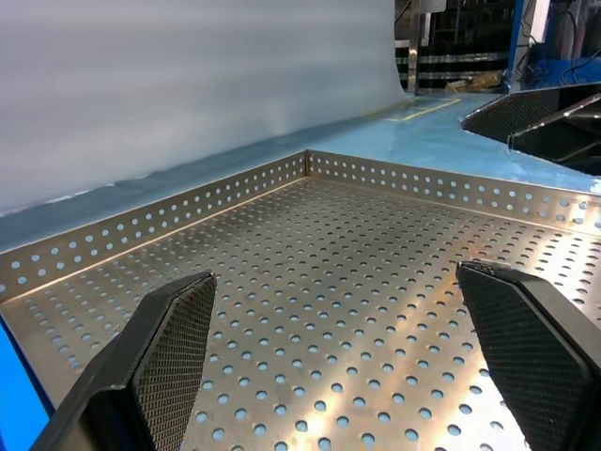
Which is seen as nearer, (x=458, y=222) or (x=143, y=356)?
(x=143, y=356)

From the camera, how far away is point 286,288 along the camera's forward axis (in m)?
0.30

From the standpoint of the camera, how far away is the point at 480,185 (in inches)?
16.38

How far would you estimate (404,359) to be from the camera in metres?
0.23

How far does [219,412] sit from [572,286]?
279mm

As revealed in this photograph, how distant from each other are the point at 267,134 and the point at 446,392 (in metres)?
0.67

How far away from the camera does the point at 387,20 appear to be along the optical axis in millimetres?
1006

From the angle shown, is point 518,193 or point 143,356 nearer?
point 143,356

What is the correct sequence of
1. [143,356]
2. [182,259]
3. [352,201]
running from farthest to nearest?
[352,201] → [182,259] → [143,356]

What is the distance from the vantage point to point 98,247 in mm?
356

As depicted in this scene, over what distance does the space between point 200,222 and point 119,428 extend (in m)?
0.38

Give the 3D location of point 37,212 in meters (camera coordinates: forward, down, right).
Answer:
(0.472, -0.020, -0.339)

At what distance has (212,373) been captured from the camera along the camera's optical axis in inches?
8.81

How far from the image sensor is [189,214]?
1.393ft

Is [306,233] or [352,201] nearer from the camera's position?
[306,233]

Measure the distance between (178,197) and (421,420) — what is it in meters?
0.33

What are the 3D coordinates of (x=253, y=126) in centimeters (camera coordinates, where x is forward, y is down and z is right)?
(75.7, -20.8, -9.8)

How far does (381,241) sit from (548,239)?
0.16 meters

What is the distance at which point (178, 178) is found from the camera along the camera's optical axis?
1.871 feet

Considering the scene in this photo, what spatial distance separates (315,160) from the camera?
566mm

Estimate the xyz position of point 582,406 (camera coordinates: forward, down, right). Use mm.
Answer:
(60, 29, 46)

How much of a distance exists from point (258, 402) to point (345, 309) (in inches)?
3.69

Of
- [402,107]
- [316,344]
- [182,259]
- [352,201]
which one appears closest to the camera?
[316,344]
